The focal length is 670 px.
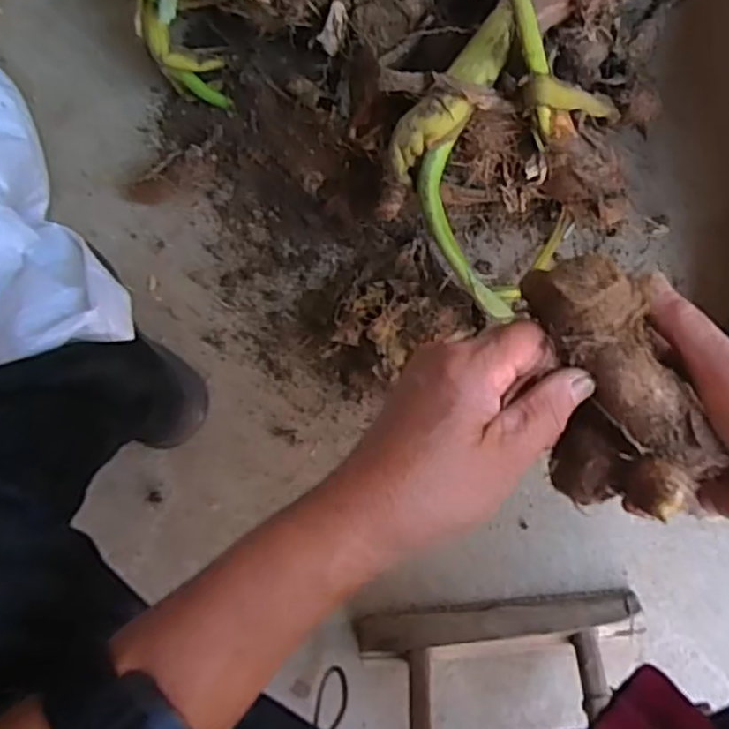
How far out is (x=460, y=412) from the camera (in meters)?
0.241

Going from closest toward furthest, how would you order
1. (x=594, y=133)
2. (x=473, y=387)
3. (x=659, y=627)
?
1. (x=473, y=387)
2. (x=594, y=133)
3. (x=659, y=627)

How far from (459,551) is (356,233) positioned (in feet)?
1.056

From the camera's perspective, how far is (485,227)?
24.90 inches

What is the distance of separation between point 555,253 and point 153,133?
0.408m

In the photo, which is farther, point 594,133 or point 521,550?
point 521,550

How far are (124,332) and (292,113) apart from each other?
9.31 inches

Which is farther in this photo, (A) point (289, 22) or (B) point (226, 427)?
(B) point (226, 427)

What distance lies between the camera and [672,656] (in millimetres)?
622

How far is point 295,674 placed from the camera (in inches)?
26.67

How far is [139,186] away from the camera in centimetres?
66.6

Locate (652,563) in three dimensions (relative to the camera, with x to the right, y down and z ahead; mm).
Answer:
(279, 191, 625)

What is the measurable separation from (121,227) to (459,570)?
465mm

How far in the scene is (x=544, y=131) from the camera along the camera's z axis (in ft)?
1.725

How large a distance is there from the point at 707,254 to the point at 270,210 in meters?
0.425

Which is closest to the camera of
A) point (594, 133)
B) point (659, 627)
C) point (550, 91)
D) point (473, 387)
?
point (473, 387)

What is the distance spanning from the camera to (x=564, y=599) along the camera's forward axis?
2.062ft

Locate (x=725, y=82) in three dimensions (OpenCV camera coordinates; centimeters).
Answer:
(34.1, -26.8, 57.2)

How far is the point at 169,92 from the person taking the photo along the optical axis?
0.666 meters

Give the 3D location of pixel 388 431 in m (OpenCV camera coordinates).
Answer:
(0.010, 0.024, 0.255)

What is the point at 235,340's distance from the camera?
2.211 ft

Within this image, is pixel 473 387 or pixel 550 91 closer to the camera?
pixel 473 387

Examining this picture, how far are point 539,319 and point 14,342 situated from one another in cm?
39.7
